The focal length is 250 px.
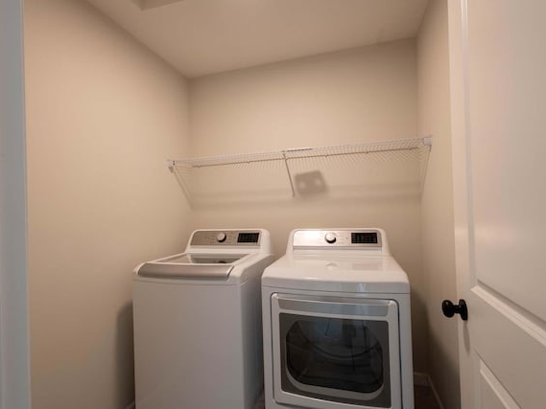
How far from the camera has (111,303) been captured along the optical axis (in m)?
1.46

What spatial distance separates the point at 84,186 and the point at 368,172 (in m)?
1.80

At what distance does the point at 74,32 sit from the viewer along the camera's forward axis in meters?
1.30

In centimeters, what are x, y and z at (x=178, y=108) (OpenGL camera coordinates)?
(-80, 81, -212)

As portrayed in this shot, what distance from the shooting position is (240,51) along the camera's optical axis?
1.93 m

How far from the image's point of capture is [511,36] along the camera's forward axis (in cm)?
52

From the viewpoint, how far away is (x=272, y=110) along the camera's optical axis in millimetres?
2082

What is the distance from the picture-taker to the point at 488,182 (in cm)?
64

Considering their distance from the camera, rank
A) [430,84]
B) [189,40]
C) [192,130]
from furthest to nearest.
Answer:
1. [192,130]
2. [189,40]
3. [430,84]

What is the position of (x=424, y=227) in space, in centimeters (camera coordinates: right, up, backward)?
(102, -16, -172)

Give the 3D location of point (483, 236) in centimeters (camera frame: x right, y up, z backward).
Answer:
(56, -8, -67)

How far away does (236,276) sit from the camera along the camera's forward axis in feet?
4.22

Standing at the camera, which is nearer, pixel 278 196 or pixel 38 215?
pixel 38 215

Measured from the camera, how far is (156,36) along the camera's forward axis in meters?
1.73

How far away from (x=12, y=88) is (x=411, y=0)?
1924 mm

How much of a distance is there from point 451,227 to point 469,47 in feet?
2.66

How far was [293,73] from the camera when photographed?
2045 millimetres

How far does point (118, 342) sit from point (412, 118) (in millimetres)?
2426

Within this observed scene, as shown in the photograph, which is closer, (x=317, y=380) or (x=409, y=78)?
(x=317, y=380)

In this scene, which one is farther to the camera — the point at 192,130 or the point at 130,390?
the point at 192,130

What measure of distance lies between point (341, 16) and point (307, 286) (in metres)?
1.65

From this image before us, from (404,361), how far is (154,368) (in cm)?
126

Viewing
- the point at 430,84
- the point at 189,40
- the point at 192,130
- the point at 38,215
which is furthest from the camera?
the point at 192,130
